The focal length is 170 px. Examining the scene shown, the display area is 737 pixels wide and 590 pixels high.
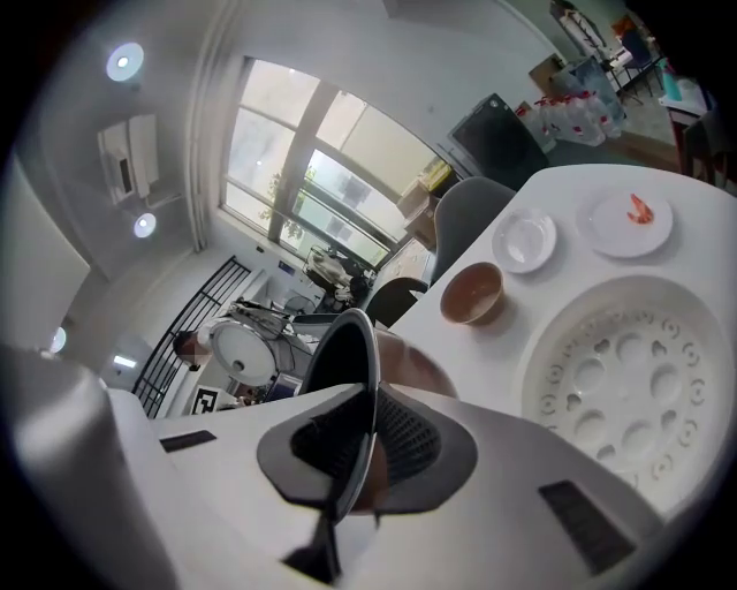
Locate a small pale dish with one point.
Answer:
(524,241)

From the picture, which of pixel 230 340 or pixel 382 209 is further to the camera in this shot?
pixel 382 209

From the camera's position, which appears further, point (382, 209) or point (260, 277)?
point (260, 277)

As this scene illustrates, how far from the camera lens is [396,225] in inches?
130.51

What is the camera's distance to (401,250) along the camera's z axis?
3.578 m

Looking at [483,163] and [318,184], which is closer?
[483,163]

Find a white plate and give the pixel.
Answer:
(609,234)

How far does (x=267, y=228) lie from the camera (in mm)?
4103

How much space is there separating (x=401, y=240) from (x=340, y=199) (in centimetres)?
148.1

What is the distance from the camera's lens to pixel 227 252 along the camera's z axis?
4626mm

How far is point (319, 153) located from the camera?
8.332 feet

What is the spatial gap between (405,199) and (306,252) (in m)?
2.965

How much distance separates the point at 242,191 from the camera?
3339 millimetres

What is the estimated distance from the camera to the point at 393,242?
3.585m

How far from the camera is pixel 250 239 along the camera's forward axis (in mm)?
4000

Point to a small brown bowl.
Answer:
[472,292]

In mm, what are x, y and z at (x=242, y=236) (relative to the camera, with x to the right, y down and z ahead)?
(-3521, -1729, 3993)

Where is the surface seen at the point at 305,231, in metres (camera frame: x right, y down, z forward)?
(-1.538, -1.619, 3.804)

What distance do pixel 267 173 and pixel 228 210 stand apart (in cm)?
195.7

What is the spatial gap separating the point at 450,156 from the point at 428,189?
0.557 meters
